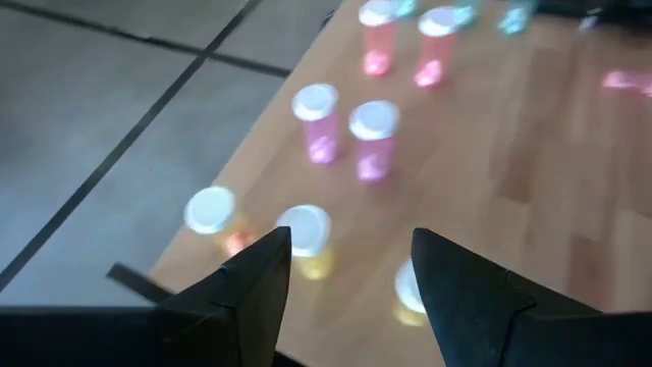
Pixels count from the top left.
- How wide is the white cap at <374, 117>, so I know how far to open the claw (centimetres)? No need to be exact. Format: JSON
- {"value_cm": 3}
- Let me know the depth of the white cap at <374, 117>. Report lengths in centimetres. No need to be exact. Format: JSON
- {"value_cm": 20}
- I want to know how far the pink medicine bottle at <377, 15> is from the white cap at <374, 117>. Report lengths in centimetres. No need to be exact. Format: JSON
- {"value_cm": 11}
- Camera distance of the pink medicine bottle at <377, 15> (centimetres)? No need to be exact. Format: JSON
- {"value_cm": 26}
